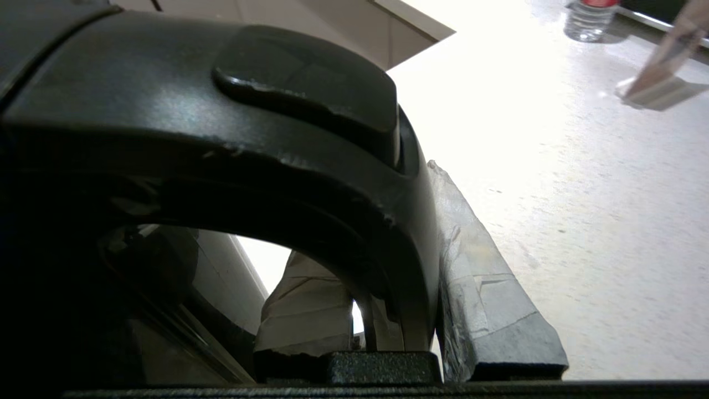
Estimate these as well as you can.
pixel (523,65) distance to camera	22.4 inches
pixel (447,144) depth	19.3 inches
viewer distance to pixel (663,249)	15.8 inches
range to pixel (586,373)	12.9 inches
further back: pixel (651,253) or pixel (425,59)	Pixel (425,59)
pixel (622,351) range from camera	13.5 inches
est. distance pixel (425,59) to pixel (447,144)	7.2 inches
